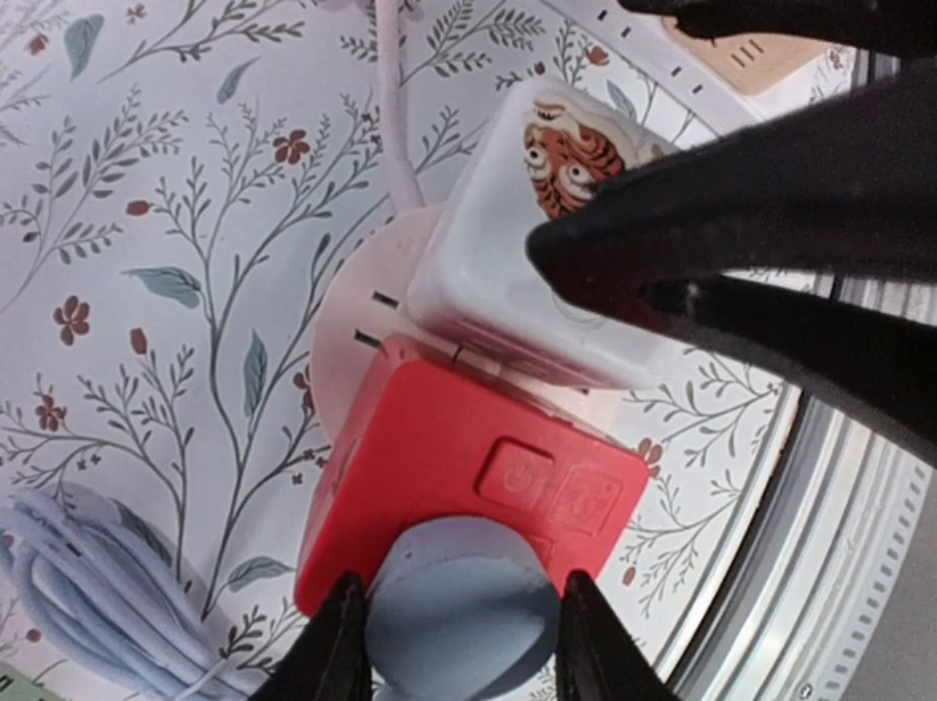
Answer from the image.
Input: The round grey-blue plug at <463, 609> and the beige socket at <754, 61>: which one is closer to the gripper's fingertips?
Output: the round grey-blue plug
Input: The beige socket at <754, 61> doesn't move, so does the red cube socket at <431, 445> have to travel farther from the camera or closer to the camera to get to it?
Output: farther
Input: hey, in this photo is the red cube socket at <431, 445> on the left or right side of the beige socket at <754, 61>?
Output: left
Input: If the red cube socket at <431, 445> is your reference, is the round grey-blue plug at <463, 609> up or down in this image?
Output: down
